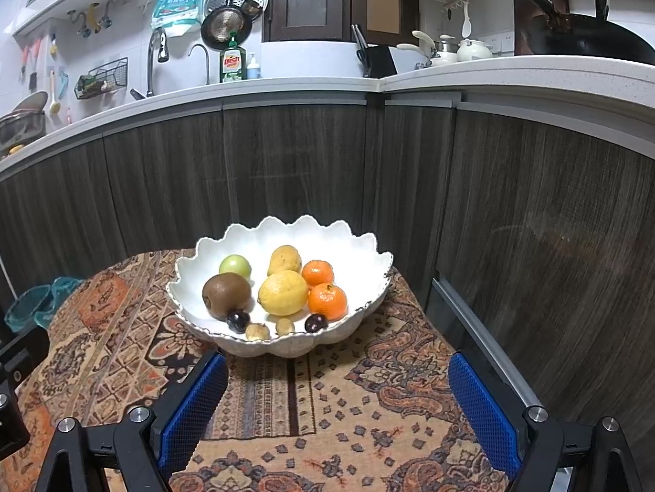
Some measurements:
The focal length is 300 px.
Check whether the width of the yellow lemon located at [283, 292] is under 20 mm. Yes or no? No.
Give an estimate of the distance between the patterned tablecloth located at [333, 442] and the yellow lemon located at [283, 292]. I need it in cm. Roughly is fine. 17 cm.
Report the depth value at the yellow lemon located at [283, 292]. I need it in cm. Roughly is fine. 33 cm.
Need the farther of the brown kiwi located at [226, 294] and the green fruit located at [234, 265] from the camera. The green fruit.
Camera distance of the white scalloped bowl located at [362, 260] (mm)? 412 mm.
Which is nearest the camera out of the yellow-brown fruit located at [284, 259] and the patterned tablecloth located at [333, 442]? The patterned tablecloth.
